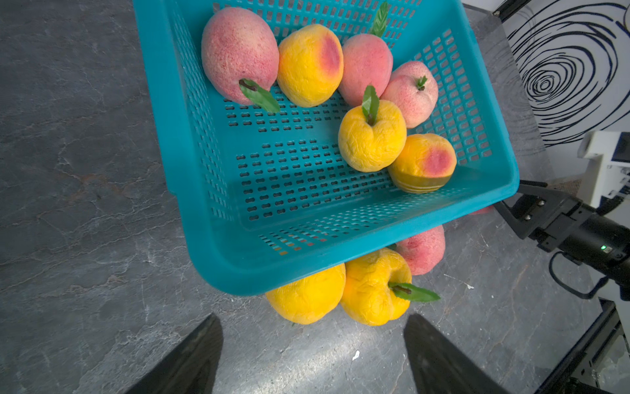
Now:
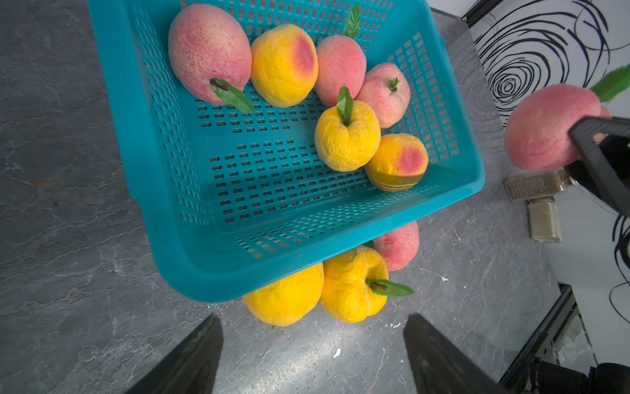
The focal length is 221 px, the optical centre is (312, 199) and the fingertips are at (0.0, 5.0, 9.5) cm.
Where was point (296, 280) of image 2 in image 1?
[319, 279]
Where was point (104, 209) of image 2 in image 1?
[140, 203]
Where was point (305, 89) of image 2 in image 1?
[330, 89]
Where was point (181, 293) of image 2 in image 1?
[211, 284]
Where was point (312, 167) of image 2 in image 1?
[334, 167]
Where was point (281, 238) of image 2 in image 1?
[304, 237]
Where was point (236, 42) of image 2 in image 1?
[265, 43]
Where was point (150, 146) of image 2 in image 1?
[186, 143]
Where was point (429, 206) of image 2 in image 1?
[457, 209]
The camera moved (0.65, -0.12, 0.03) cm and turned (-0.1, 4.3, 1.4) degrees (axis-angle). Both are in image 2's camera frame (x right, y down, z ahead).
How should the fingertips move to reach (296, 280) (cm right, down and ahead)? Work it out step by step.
Same point in image 1: (319, 279)
Lens distortion: small
With the camera's turn undone = (319, 279) rotated by (0.1, -4.3, -1.4) degrees = (304, 279)
Shift in x = 304 - 296 = 8 px, too small to triangulate
Estimated depth: about 17.6 cm
Right of the camera: about -1.3 cm
Down from the camera: about 6.0 cm
From the fingertips = (right, down, depth) - fingertips = (-1.3, 6.0, 17.6) - (0.0, 5.0, 9.5) = (-1.3, 1.0, 8.1) cm
Between the fingers? no
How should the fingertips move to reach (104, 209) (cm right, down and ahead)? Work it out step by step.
Same point in image 1: (140, 203)
Lens distortion: small
With the camera's turn undone = (140, 203) rotated by (0.1, -4.3, -1.4) degrees = (112, 208)
Shift in x = 112 - 104 = 8 px, too small to triangulate
Estimated depth: about 18.6 cm
Right of the camera = (x - centre x) * depth / focal length = (104 - 312) * 18.6 / 221 = -17.5 cm
Down from the camera = (y - centre y) * depth / focal length = (209 - 199) * 18.6 / 221 = 0.8 cm
From the fingertips = (right, down, depth) - fingertips = (-17.5, 0.8, 18.6) - (0.0, 5.0, 9.5) = (-17.5, -4.2, 9.1) cm
Between the fingers? no
